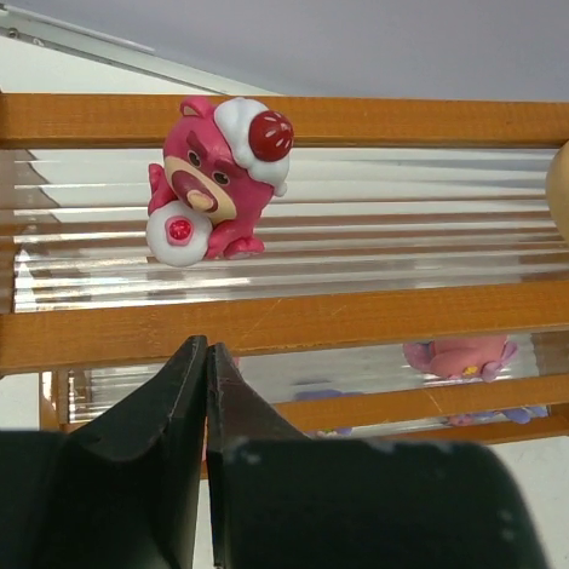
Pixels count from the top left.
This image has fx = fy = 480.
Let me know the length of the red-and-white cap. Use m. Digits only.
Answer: 0.025
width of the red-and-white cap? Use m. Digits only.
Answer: 0.017
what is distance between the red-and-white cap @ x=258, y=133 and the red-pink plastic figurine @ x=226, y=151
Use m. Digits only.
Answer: 0.010
